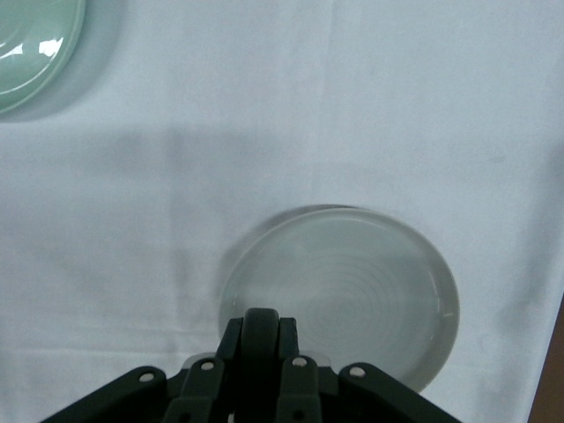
the gray plate at (352, 291) depth: 26.8 cm
